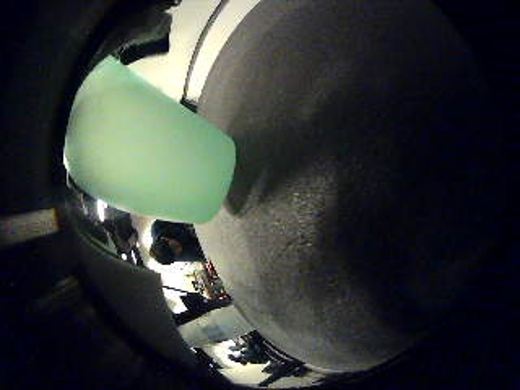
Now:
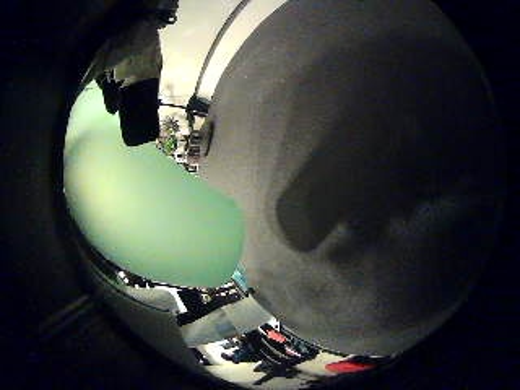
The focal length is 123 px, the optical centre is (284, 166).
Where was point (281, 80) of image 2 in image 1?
[242, 67]
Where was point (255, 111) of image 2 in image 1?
[220, 104]
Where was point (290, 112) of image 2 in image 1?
[242, 98]
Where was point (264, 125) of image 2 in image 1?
[223, 118]
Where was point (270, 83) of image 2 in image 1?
[234, 73]
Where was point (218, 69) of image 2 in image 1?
[204, 69]
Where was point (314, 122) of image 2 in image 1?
[259, 102]
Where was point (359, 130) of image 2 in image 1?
[306, 97]
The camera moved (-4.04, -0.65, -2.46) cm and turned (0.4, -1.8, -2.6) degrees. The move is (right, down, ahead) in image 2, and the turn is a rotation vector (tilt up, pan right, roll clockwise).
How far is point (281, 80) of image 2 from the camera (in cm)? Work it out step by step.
In image 1: (242, 67)
Lens distortion: too large to triangulate
Estimated depth ≈ 15.1 cm
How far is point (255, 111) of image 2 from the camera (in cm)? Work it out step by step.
In image 1: (220, 104)
Lens distortion: too large to triangulate
Estimated depth ≈ 19.1 cm
